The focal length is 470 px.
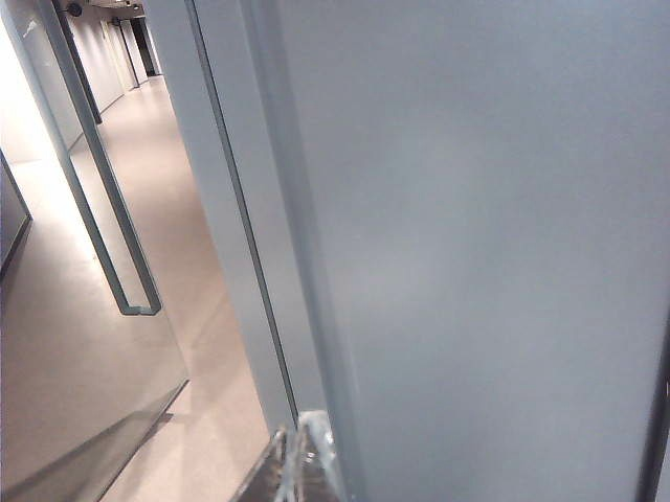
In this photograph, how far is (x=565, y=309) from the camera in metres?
0.264

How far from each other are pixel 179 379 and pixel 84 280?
1.284 m

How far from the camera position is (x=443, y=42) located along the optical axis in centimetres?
21.7

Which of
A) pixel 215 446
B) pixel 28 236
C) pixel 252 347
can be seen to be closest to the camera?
pixel 252 347

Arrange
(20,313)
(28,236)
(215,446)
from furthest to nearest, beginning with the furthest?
(28,236), (20,313), (215,446)

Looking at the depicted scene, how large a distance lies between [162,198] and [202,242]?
114.8cm

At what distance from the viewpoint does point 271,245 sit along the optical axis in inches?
10.38

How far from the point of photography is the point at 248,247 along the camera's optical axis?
0.870 feet

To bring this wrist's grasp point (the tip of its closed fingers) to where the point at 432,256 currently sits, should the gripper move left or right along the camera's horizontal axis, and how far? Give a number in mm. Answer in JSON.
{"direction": "right", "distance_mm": 60}

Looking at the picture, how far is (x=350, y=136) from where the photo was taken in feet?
0.787

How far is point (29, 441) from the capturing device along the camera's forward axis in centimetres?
161.0

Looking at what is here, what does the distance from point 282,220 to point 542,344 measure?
0.544ft

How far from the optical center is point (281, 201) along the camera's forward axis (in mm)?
251

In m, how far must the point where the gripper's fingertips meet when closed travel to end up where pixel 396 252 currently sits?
0.177

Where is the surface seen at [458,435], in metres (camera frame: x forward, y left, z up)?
(0.319, -0.078, -0.124)

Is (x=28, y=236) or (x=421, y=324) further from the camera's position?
(x=28, y=236)

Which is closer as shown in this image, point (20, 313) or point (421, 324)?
point (421, 324)

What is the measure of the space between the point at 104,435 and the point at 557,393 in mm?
1680

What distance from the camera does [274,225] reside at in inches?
10.17

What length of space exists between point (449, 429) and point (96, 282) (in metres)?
2.757

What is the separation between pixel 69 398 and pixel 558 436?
1.930m

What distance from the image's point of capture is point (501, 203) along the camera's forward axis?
24.4 cm

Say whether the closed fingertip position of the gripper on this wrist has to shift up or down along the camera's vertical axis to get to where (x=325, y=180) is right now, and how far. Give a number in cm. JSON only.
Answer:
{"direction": "up", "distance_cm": 7.4}

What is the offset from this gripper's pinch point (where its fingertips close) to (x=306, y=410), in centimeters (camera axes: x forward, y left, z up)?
(22.2, 1.4, -7.0)

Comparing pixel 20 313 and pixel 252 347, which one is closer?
pixel 252 347

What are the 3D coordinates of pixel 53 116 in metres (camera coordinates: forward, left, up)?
(1.341, 0.805, 0.373)

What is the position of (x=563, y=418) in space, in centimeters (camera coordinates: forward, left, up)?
(29.8, -13.9, -10.6)
